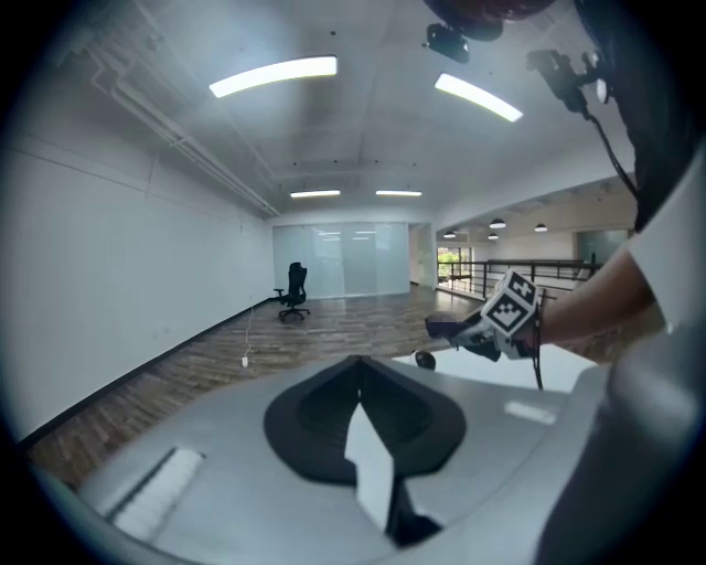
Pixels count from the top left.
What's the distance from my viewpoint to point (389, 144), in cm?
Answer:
Somewhere near 282.4 cm.
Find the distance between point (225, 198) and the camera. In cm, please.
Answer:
It's roughly 252.2 cm from the lens.
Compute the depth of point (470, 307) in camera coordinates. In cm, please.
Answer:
Estimated at 299.6 cm.
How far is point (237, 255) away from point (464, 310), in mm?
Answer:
It comes to 4668 mm.
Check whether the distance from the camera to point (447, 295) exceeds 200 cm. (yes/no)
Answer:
yes
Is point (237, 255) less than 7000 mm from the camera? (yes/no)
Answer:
yes
